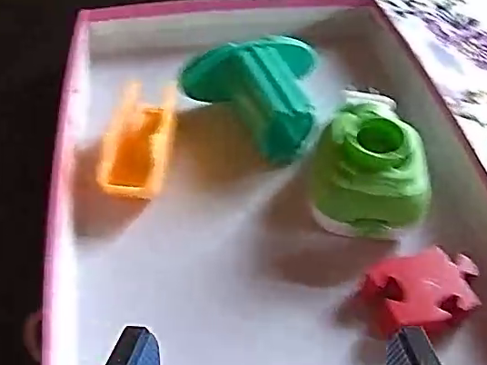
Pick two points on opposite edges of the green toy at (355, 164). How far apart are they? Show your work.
Actual size ≈ 5.0 cm
Opposite edges: (312, 164), (426, 164)
Size in pixels = 426 - 312 = 114 px
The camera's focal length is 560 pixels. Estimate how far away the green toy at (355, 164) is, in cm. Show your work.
Depth = focal length · actual size / size in pixels = 560 · 5.0 / 114 = 24.6 cm
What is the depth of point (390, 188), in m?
0.227
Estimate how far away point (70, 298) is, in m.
0.217
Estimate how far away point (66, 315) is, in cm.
20.7
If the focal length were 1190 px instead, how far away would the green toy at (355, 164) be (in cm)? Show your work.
Depth = focal length · actual size / size in pixels = 1190 · 5.0 / 114 = 52.2 cm
